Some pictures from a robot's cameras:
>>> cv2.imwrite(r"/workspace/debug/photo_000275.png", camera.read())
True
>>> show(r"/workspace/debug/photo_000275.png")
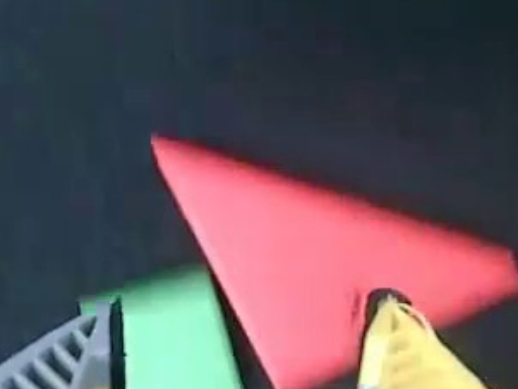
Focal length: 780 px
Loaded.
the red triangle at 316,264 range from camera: 20 cm
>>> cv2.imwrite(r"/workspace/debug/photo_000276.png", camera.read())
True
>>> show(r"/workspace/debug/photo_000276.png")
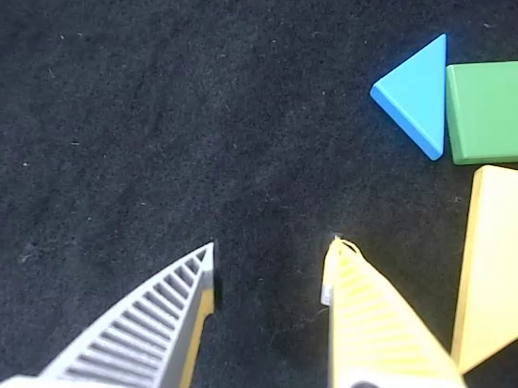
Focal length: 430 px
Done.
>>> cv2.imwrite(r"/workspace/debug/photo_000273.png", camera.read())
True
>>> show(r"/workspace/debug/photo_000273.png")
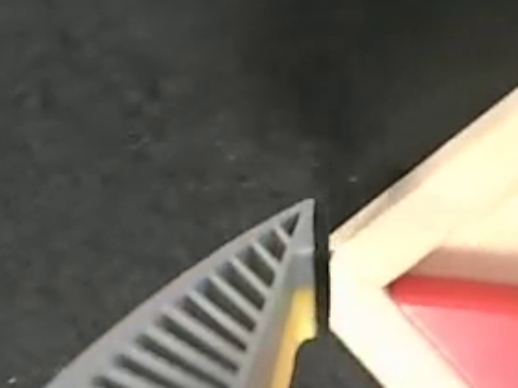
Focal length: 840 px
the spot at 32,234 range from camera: 14 cm
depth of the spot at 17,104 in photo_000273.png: 13 cm
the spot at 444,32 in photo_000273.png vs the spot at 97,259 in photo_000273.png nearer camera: the spot at 444,32 in photo_000273.png
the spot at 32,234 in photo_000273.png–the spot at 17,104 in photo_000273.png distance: 2 cm
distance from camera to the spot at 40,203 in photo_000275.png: 19 cm
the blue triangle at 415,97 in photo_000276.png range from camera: 15 cm
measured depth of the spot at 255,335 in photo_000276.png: 14 cm
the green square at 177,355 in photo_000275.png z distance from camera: 19 cm
